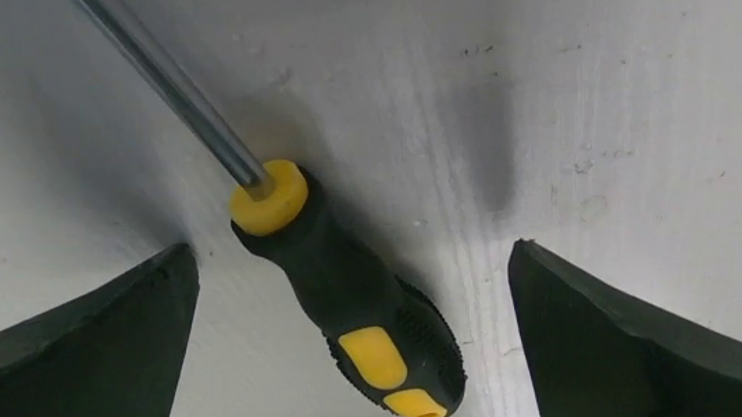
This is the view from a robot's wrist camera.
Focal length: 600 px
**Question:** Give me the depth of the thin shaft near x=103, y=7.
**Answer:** 9.8 centimeters.

